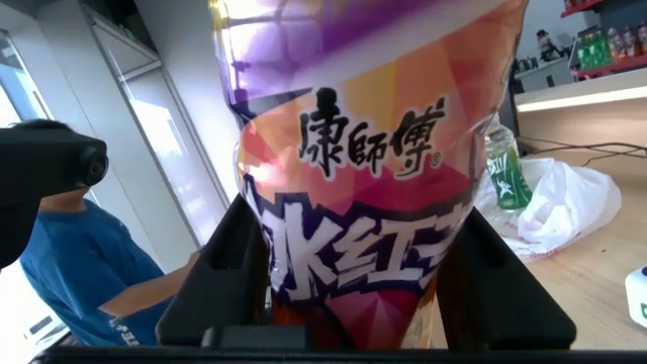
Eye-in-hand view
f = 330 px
What's the range from the camera to the point at (626,320)? Reply in plain English.
Answer:
The point at (626,320) sits about 38 cm away.
Hey, which is nearer the camera, the point at (577,159) or the point at (618,321)? Reply in plain English.
Answer:
I'd say the point at (618,321).
Order the point at (533,180) and the point at (219,291) by distance to the camera: which is closest? Reply in plain English.
Answer:
Pretty sure it's the point at (219,291).
Find how much deeper the point at (529,124) is than the point at (617,147) in this image. Reply in plain English.
Answer:
27 cm, approximately.
Measure how far the point at (617,147) and the point at (219,291) are from each other. Reply in plain English.
Answer:
Around 99 cm, point to point.
Distance of the point at (533,180) relative to the point at (577,159)? Reply in plain English.
Answer:
Looks like 26 cm.
Give an estimate of the distance between the point at (626,320) and the point at (529,124). Reply in plain English.
Answer:
It's about 80 cm.
